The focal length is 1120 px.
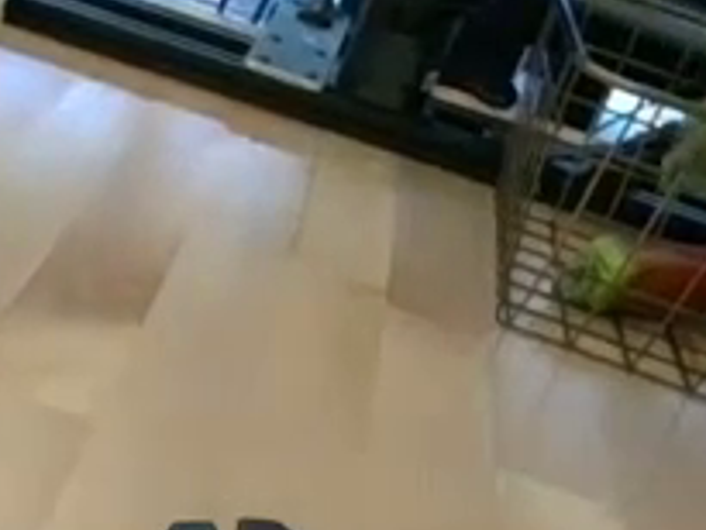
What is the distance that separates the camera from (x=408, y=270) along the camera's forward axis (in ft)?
1.808

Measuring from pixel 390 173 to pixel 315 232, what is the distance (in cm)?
11.7

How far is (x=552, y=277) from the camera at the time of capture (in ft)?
1.979

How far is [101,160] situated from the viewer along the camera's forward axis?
545mm

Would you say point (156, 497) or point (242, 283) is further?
point (242, 283)

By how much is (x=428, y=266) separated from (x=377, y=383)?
0.128m

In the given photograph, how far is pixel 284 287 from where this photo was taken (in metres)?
0.492

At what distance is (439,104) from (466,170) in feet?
0.166

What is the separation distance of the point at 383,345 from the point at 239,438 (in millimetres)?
111

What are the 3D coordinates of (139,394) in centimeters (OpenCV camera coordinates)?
(-7.4, 4.5, 38.1)

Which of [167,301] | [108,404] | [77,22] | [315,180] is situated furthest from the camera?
[77,22]

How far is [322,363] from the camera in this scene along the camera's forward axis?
44.6 centimetres

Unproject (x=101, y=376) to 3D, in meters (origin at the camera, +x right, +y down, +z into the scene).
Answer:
(-0.088, 0.039, 0.381)

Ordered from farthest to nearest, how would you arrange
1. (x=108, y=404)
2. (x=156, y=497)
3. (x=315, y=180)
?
(x=315, y=180) → (x=108, y=404) → (x=156, y=497)

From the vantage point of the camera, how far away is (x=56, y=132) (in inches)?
21.75

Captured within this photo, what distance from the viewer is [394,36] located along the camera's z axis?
684 millimetres

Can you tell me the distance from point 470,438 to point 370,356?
5.6 cm

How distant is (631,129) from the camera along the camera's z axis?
0.704 metres

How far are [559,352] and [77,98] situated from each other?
28.4cm

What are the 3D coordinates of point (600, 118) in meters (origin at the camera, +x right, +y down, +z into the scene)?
(0.140, -0.083, 0.709)

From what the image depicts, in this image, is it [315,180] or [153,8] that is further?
[153,8]

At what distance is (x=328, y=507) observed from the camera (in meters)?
0.365

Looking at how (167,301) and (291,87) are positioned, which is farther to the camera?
(291,87)
